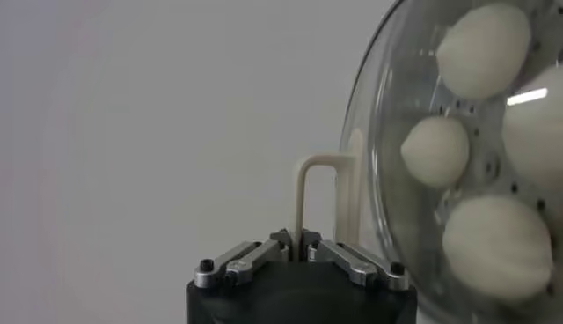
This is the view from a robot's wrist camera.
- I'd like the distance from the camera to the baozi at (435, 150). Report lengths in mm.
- 279 millimeters
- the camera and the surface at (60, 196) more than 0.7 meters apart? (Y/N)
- N
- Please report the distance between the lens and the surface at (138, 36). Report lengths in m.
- 0.504 meters
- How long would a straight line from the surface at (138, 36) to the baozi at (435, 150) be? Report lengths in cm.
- 50.4 centimeters
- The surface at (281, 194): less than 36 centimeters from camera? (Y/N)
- N
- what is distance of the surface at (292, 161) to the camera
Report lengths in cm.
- 51.4 centimeters
